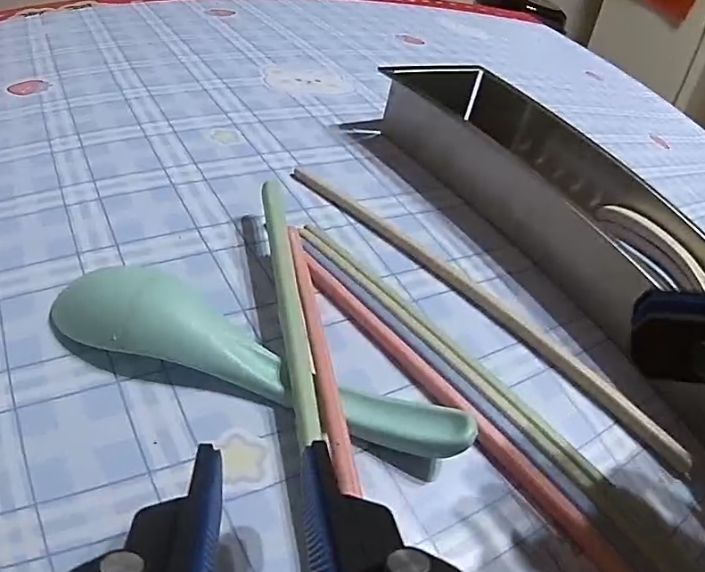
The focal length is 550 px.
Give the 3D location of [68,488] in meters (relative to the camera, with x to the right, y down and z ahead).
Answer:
(-0.078, 0.057, 0.131)

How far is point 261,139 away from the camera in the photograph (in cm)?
29.0

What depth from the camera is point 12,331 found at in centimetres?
16.4

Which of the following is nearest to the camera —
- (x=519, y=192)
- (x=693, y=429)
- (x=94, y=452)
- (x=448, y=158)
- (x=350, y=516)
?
(x=350, y=516)

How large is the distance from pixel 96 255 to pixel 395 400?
0.127 metres

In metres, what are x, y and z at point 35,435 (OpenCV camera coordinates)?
(-0.094, 0.044, 0.140)

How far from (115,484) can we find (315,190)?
16.9cm

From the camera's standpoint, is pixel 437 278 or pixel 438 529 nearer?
pixel 438 529

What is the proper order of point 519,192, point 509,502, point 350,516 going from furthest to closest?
point 519,192
point 509,502
point 350,516

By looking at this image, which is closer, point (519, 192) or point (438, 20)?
point (519, 192)

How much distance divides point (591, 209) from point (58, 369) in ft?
0.975

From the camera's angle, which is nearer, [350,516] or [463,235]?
[350,516]

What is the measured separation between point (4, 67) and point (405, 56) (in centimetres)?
32.8

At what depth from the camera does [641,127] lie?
1.659 feet

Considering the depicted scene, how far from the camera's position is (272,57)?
390mm

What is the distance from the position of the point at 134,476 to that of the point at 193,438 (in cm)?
2.2

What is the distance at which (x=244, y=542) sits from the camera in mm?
135

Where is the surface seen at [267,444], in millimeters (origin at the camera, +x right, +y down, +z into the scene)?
(-25, 48, 160)

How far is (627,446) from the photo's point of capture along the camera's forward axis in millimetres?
193

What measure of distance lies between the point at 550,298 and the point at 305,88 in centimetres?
21.3

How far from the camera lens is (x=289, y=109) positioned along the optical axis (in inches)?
12.82

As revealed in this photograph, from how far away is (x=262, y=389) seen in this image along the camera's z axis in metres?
0.168

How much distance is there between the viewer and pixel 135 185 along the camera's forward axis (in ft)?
0.781
